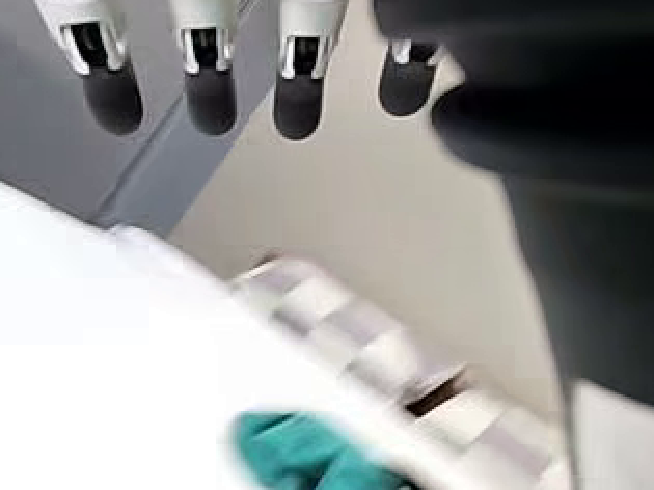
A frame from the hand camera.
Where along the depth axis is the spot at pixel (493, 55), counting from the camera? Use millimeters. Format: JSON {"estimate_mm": 68}
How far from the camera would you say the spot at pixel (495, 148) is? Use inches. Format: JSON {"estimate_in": 2.8}
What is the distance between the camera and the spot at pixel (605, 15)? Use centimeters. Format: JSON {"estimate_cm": 5.8}
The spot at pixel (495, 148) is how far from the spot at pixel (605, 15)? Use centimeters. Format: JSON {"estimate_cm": 1.7}
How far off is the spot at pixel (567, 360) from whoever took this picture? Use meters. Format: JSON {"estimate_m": 0.087}
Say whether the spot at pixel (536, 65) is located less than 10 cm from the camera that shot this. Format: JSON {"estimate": true}
